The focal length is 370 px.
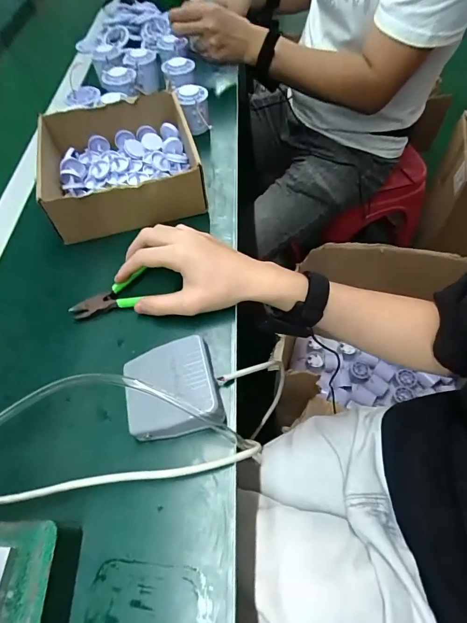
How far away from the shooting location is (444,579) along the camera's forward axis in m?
0.37

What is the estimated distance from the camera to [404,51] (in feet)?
1.88

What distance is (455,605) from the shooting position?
34.8 centimetres

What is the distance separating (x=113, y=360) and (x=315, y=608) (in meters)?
0.30

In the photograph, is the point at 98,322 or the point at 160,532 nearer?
the point at 160,532

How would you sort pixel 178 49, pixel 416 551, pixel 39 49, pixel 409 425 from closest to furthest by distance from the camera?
pixel 416 551 < pixel 409 425 < pixel 178 49 < pixel 39 49

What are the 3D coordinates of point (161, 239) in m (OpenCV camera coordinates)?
(-0.077, -0.077, 0.394)

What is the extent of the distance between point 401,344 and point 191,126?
0.44 metres

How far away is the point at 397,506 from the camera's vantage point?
1.403ft

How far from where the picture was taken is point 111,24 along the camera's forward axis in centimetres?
77.8

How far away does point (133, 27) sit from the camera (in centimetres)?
76.8

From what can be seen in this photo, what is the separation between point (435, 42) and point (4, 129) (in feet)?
4.42

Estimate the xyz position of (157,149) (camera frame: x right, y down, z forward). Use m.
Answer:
(-0.112, -0.239, 0.542)

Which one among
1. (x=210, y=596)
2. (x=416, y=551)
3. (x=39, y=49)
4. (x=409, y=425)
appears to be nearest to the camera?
(x=210, y=596)

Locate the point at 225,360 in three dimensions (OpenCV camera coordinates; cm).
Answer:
(-0.8, 5.0, 37.2)

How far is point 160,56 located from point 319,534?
797mm

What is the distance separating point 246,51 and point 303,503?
738mm

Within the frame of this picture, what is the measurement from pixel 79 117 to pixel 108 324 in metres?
0.32

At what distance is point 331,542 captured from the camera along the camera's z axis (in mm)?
411

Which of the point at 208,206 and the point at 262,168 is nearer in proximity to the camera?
the point at 208,206

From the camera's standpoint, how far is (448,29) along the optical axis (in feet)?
1.82

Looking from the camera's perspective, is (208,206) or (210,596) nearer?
(210,596)

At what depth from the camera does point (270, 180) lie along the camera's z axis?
42.38 inches
